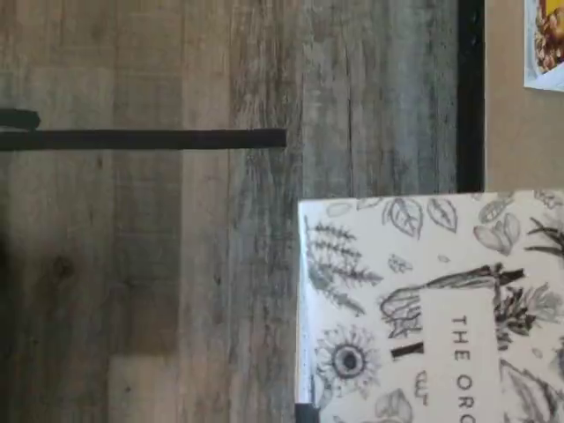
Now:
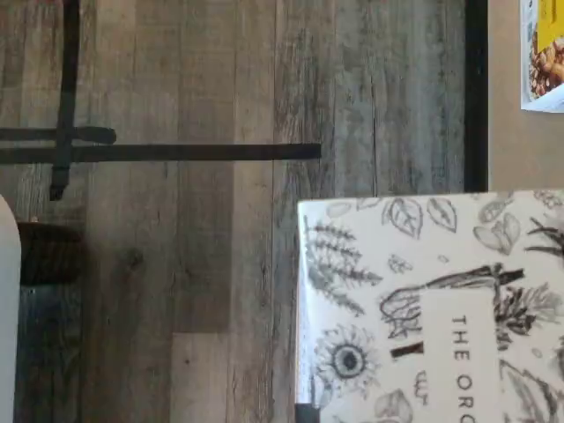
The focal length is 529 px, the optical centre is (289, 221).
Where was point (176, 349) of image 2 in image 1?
[114, 375]
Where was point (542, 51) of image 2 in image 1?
[552, 13]
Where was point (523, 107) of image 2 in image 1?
[526, 84]
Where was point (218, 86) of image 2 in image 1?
[163, 61]
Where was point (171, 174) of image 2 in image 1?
[106, 165]
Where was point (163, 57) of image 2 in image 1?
[96, 26]
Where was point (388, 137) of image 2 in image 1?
[366, 121]
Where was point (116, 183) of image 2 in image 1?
[41, 178]
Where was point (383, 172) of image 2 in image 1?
[360, 163]
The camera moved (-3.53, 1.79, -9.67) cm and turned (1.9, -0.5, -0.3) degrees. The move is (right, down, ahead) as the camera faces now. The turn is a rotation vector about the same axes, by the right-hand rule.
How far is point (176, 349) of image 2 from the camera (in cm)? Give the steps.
Same point in image 1: (114, 375)
Lens distortion: small
Without the rotation = (114, 375) rotated by (-1.9, 0.5, 0.3) degrees = (116, 393)
Disparity in x = 116 - 176 = -60 px
Pixels from centre = 116 - 289 = -173 px
Depth = (focal length × move right - pixels from centre × move ahead) / disparity = (529 × (-3.53) - (-173) × (-9.67)) / (-60) = (-1867.37 - 1672.91) / (-60) = -3540.28 / (-60) = 59.0 cm
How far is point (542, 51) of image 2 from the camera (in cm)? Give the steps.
Same point in image 1: (552, 13)
Lens distortion: small
Without the rotation = (552, 13) rotated by (-1.9, 0.5, 0.3) degrees = (556, 34)
Disparity in y = 34 - 51 = -17 px
Pixels from centre = 34 - 221 = -187 px
Depth = (focal length × move down - pixels from centre × move ahead) / disparity = (529 × 1.79 - (-187) × (-9.67)) / (-17) = (946.91 - 1808.29) / (-17) = -861.38 / (-17) = 50.7 cm
